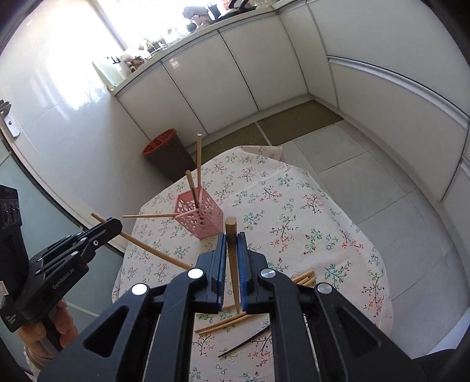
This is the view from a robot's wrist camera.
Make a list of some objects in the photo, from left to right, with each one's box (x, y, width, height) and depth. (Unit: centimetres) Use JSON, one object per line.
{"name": "brown trash bin", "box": [142, 129, 54, 53], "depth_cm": 101.3}
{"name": "pink plastic basket", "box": [174, 187, 49, 52], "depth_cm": 38.6}
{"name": "brown floor mat", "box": [202, 123, 66, 40], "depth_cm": 117.5}
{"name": "brown floor mat", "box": [259, 100, 84, 46], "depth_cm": 105.0}

